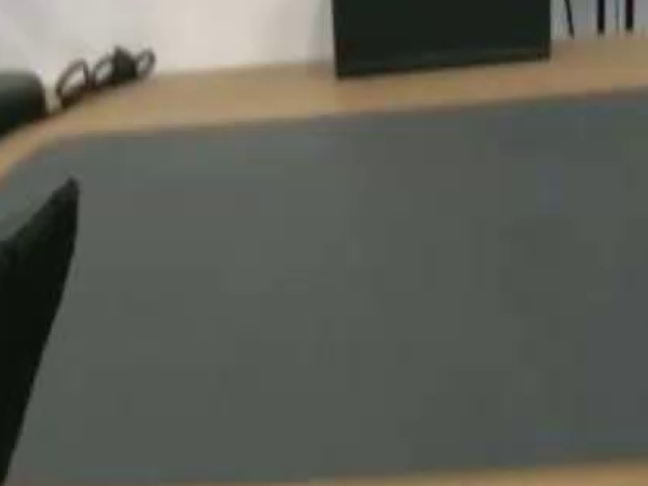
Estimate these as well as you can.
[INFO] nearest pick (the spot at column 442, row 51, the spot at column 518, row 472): spot at column 518, row 472
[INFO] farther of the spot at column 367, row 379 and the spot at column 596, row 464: spot at column 367, row 379
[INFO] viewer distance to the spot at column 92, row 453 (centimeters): 23.4
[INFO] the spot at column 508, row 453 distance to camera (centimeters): 21.9
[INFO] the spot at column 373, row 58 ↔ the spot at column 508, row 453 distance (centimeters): 51.6
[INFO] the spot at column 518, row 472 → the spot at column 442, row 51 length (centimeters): 52.3
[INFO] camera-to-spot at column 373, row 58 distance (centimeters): 70.5
